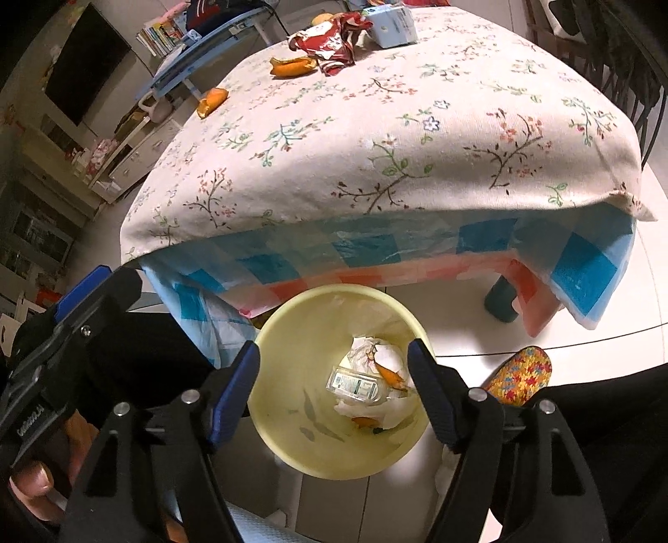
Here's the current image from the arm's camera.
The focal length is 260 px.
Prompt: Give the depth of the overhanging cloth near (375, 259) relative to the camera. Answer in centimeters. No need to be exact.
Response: 24 centimeters

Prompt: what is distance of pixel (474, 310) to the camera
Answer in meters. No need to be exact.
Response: 0.44 meters

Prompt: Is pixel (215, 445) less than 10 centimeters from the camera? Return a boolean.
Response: true

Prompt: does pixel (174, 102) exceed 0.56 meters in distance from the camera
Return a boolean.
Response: true

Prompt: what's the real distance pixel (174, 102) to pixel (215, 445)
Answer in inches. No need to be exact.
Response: 76 inches

